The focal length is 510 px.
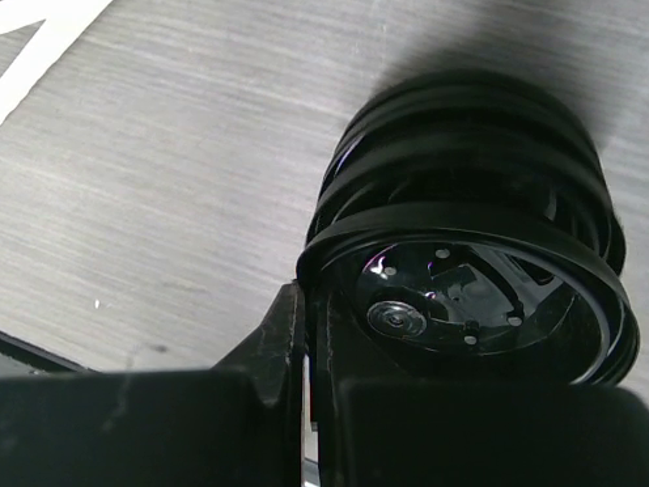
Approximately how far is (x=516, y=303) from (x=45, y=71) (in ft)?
0.723

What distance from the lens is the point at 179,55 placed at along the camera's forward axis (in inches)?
7.96

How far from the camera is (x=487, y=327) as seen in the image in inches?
5.75

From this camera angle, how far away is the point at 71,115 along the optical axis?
0.242 metres

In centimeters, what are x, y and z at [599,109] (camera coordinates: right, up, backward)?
(9.0, 4.4, -16.4)

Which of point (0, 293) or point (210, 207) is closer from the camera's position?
point (210, 207)

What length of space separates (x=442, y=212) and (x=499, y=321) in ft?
0.138

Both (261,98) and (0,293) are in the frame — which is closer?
(261,98)

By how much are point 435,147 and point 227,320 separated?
0.204 meters

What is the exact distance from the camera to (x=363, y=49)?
177mm

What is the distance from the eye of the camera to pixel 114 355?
0.386 metres

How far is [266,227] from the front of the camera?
0.811 ft

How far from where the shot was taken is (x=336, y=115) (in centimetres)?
19.7

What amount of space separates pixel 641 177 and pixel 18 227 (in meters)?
0.332

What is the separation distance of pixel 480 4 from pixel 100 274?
268 mm

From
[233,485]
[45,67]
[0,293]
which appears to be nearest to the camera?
[233,485]

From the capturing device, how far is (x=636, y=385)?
236mm

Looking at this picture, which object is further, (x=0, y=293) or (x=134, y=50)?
(x=0, y=293)

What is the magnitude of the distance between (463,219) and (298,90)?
10.1cm

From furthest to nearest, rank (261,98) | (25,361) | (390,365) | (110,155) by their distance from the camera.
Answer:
(25,361)
(110,155)
(261,98)
(390,365)

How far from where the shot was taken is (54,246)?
31.8 centimetres

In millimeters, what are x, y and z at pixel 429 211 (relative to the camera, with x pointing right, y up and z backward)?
(25, 8, -123)

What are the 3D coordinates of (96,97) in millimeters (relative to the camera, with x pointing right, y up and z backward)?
(-103, 66, -230)
